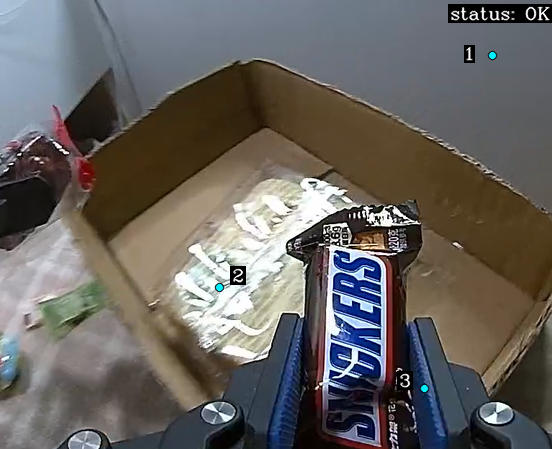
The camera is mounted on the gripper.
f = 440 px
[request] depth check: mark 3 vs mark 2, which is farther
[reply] Mark 2.
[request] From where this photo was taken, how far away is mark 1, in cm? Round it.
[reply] 55 cm.
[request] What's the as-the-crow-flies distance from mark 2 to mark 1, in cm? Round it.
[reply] 55 cm.
